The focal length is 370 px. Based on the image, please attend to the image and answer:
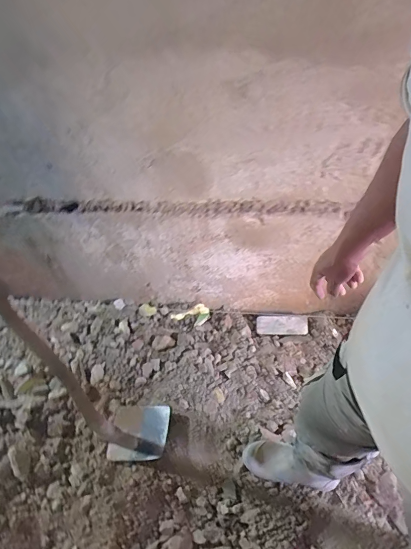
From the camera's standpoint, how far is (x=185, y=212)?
1.193 meters

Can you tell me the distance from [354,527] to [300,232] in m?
0.856

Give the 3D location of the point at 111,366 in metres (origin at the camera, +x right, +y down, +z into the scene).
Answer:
(-0.361, 0.355, 1.416)

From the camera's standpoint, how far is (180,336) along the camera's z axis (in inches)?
58.13

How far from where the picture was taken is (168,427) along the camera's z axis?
3.899 ft

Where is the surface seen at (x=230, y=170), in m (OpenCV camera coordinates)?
(0.068, -0.289, 1.024)

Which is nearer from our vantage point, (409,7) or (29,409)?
(409,7)

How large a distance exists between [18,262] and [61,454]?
2.346 feet

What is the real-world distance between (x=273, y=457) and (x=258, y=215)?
727 mm

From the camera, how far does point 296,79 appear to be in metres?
0.820

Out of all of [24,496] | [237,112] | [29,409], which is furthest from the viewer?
[29,409]

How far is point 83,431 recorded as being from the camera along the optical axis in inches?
49.12

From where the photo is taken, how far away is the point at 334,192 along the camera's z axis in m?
1.081

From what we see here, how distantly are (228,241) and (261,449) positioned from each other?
65.7 cm

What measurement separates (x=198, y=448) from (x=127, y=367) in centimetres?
41.3

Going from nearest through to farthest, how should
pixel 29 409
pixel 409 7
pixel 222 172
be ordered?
pixel 409 7
pixel 222 172
pixel 29 409

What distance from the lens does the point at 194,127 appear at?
3.085ft

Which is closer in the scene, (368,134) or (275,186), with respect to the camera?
(368,134)

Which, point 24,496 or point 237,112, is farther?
point 24,496

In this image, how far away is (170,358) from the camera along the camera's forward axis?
55.17 inches

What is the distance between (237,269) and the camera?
53.27 inches

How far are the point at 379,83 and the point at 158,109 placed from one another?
51.2 centimetres

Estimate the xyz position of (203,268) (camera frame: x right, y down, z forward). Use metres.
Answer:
(-0.008, -0.023, 1.381)
